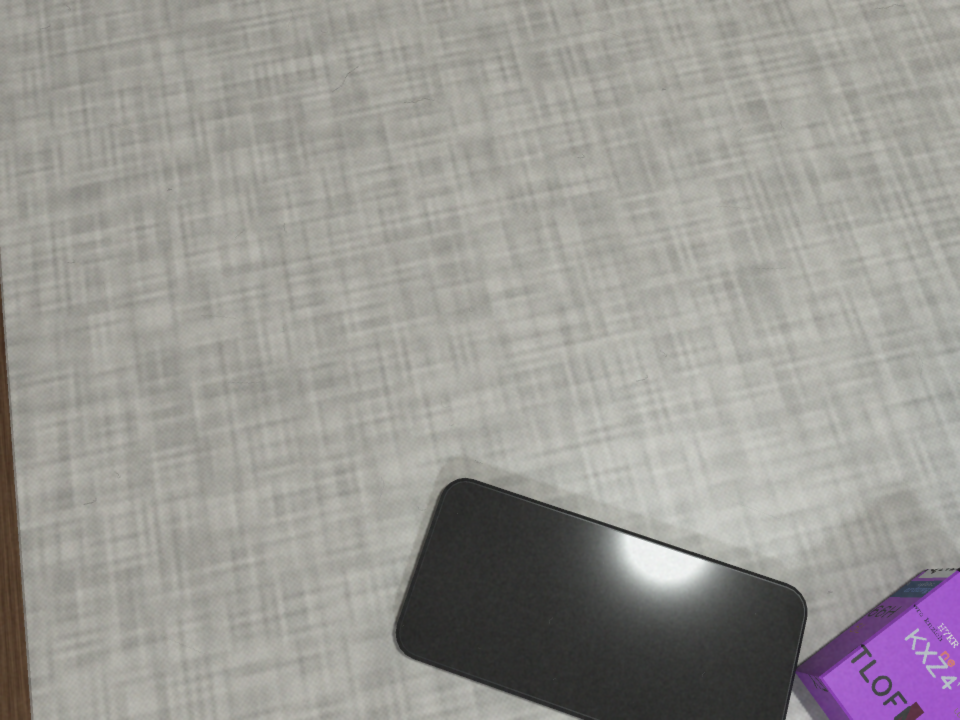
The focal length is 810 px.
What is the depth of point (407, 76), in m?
0.39
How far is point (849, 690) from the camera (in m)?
0.29
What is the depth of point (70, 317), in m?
0.35
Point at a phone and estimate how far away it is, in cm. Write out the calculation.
Location: (596, 615)
Endpoints: (418, 562), (792, 686)
Span in pixels = sqrt((792 - 418)^2 + (686 - 562)^2) = 394 px
True span ≈ 14.9 cm
Depth = focal length * true span / span in pixels = 810 * 14.9 / 394 = 30.6 cm
